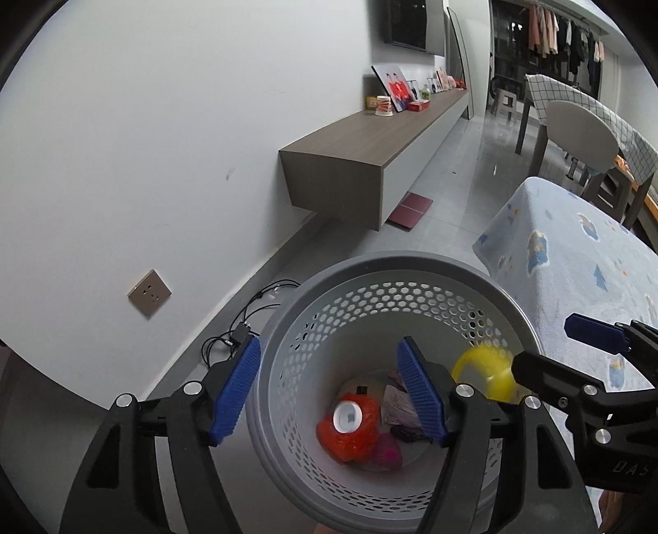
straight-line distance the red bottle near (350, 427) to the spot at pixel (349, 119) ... 97.0 centimeters
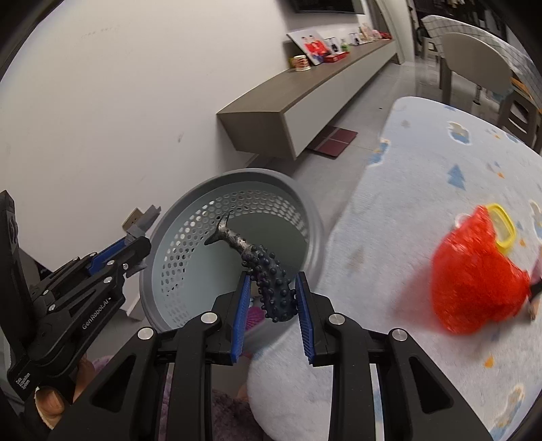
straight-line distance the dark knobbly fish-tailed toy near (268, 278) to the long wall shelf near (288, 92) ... 75.7 centimeters
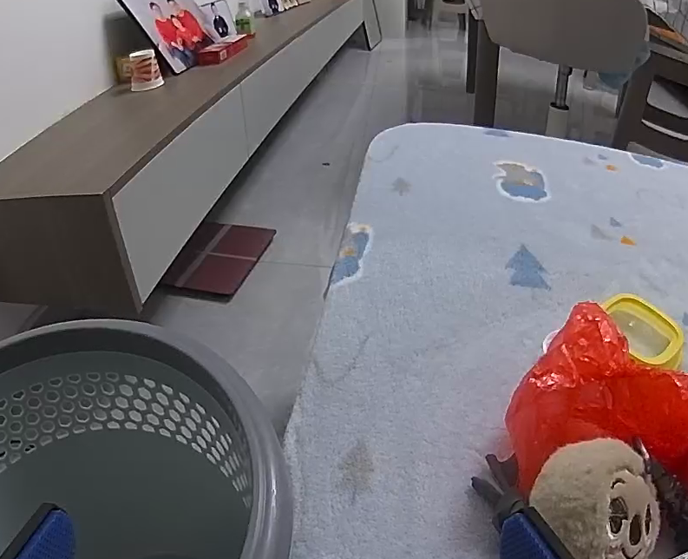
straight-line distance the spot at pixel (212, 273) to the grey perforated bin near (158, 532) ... 77.0 centimeters
